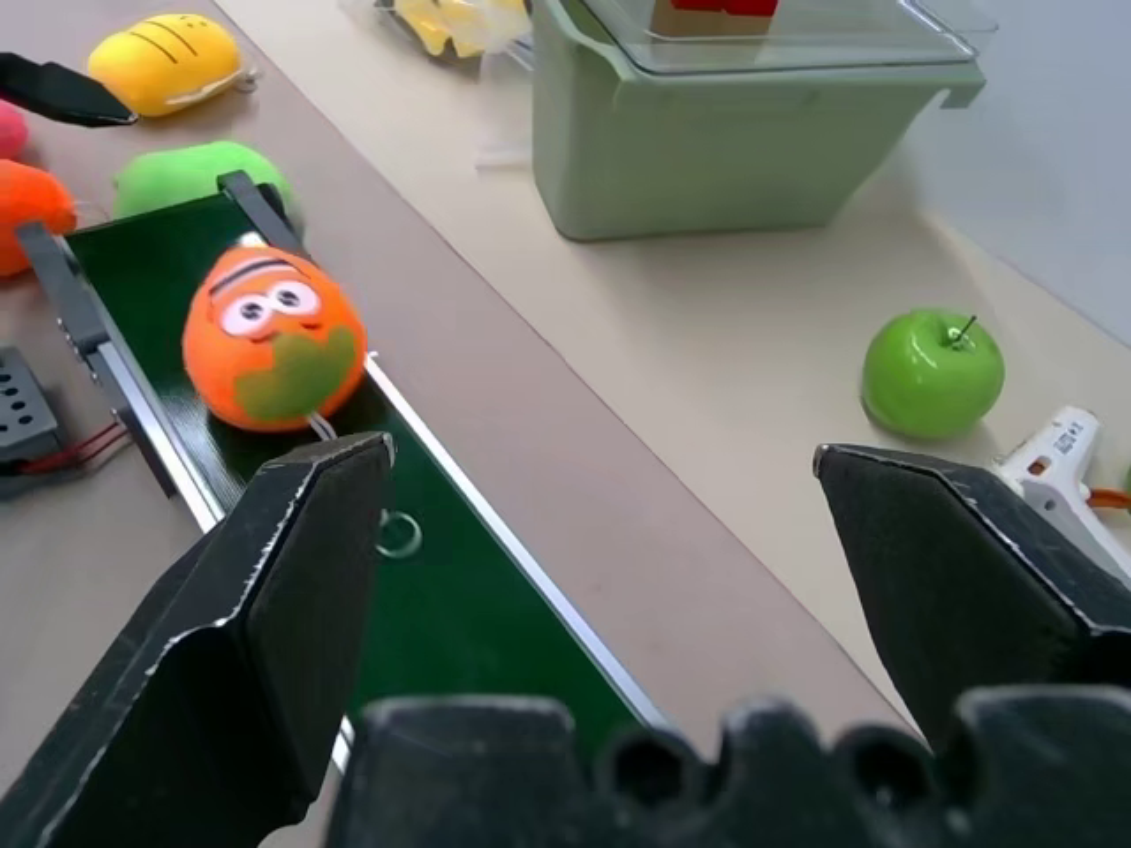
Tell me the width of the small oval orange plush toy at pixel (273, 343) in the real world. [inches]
Somewhere near 2.8 inches.
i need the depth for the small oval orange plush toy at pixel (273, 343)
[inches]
Roughly 10.4 inches.
